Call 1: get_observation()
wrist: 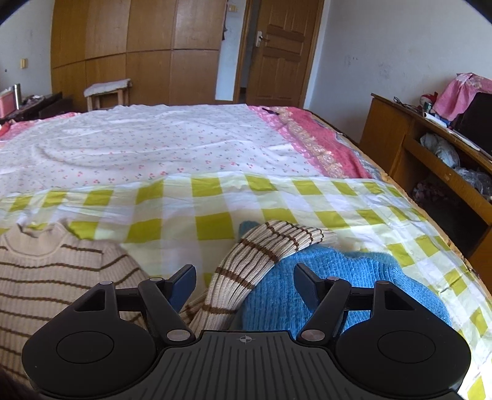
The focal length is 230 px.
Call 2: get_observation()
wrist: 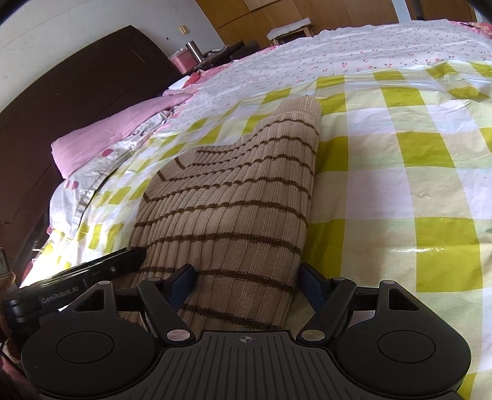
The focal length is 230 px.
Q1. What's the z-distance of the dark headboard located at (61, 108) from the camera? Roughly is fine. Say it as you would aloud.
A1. Seventy-four centimetres

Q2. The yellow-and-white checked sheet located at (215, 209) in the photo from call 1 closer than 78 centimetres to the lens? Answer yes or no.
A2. Yes

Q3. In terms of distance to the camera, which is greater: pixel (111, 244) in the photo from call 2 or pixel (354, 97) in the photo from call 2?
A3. Pixel (111, 244) in the photo from call 2

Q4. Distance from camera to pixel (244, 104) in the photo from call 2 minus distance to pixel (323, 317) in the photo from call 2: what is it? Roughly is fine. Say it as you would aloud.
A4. Thirty-eight centimetres

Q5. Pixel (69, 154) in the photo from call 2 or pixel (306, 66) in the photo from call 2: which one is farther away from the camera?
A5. Pixel (69, 154) in the photo from call 2

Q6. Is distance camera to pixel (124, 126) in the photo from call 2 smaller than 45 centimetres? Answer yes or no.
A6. No

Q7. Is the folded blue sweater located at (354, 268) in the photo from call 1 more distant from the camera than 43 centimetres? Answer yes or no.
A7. No

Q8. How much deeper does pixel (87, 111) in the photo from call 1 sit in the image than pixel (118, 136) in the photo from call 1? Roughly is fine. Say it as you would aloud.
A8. Eighty-eight centimetres

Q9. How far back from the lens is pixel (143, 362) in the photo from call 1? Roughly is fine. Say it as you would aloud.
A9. Four centimetres

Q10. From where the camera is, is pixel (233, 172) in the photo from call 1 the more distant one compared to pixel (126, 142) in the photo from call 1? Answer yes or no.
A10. No

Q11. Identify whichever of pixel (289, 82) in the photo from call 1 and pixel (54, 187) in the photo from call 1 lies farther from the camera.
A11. Pixel (289, 82) in the photo from call 1

